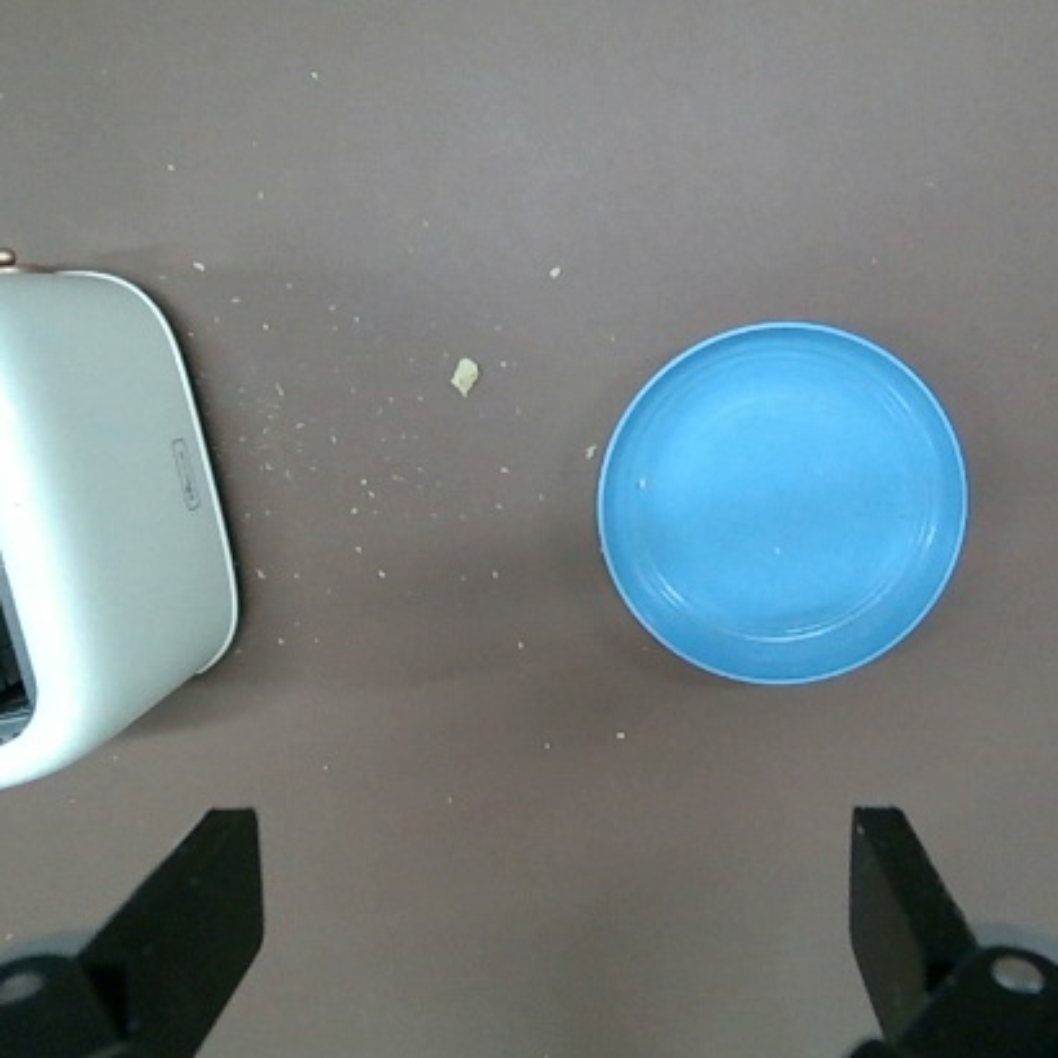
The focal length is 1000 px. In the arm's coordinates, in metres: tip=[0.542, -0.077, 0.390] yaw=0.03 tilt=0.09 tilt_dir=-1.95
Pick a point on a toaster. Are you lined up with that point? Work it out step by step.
Toaster: pixel (9, 401)
Spot straight below the gripper: (628, 443)
Error right in the picture: about -0.245 m
Error up in the picture: about 0.045 m
Picture right, in the arm's axes = (cos(yaw), sin(yaw)) = (cos(0.03), sin(0.03)) = (1.000, 0.030)
Picture up, in the arm's axes = (-sin(yaw), cos(yaw)) = (-0.030, 1.000)
Move = error right * picture right + error up * picture up = -0.245 * (1.000, 0.030) + 0.045 * (-0.030, 1.000) = (-0.246, 0.038) m
Goal = tip + move = (0.542, -0.077) + (-0.246, 0.038) = (0.296, -0.039) m
Length of the move = sqrt((-0.246)^2 + 0.038^2) = 0.249 m
Lined up (within 0.02 m)? 0.249 >= 0.02, so no
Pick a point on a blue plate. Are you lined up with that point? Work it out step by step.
Blue plate: pixel (783, 501)
Spot straight below the gripper: (628, 443)
Error right in the picture: about 0.084 m
Error up in the picture: about -0.036 m
Picture right, in the arm's axes = (cos(yaw), sin(yaw)) = (cos(0.03), sin(0.03)) = (1.000, 0.030)
Picture up, in the arm's axes = (-sin(yaw), cos(yaw)) = (-0.030, 1.000)
Move = error right * picture right + error up * picture up = 0.084 * (1.000, 0.030) + (-0.036) * (-0.030, 1.000) = (0.085, -0.033) m
Goal = tip + move = (0.542, -0.077) + (0.085, -0.033) = (0.627, -0.110) m
Length of the move = sqrt(0.085^2 + (-0.033)^2) = 0.091 m
Lined up (within 0.02 m)? 0.091 >= 0.02, so no
